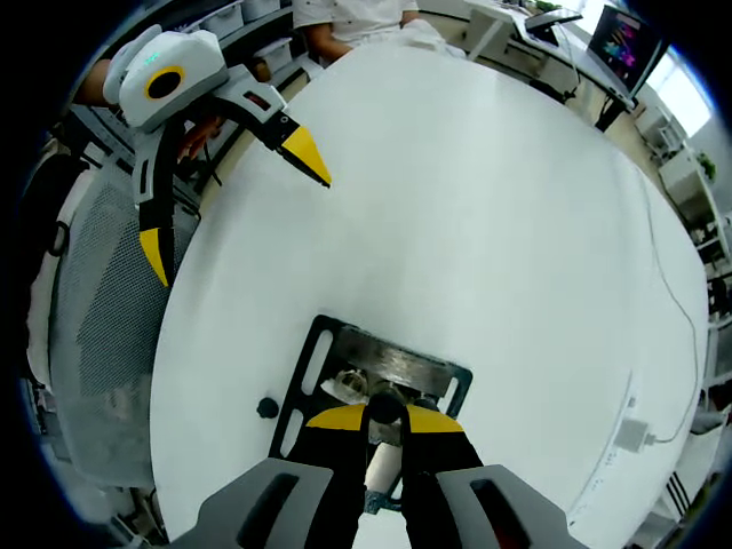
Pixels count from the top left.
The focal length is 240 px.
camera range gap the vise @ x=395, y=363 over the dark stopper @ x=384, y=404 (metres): 0.026
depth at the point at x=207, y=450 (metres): 0.169
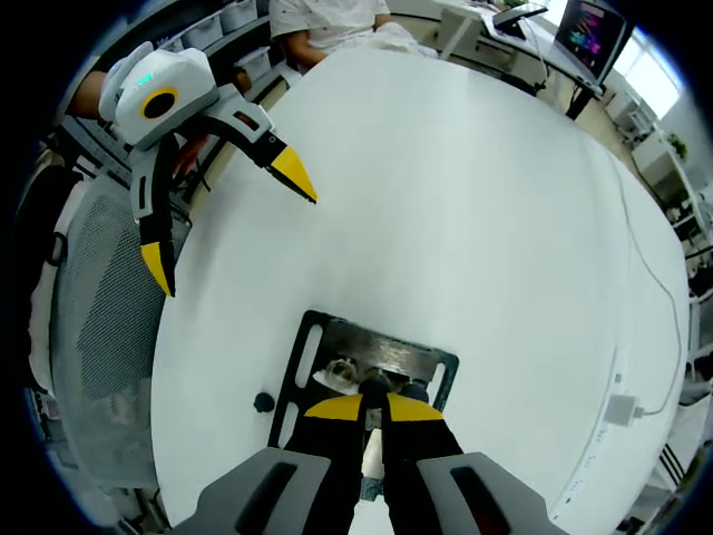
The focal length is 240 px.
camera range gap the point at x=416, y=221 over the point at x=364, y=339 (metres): 0.062
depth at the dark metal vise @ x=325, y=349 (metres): 0.151
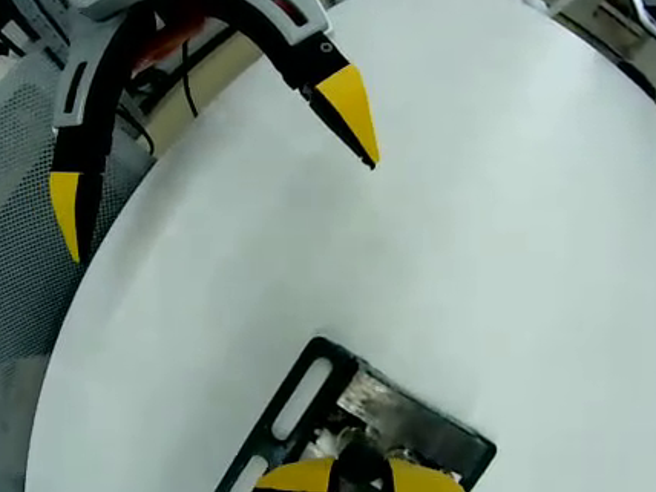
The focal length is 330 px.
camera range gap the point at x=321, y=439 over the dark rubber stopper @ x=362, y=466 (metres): 0.025
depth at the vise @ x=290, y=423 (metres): 0.169
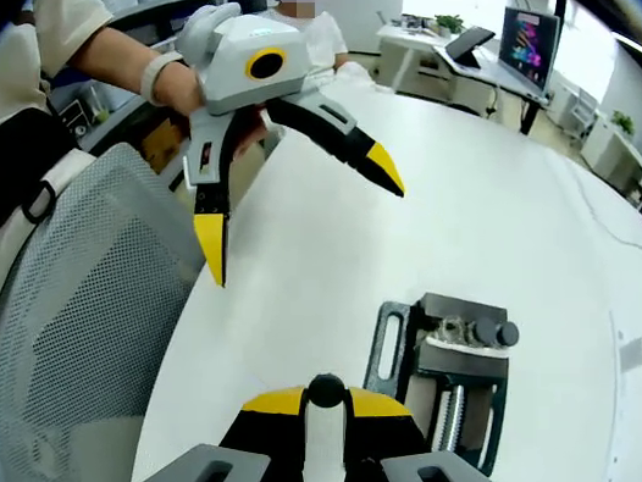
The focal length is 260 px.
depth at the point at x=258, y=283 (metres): 0.241
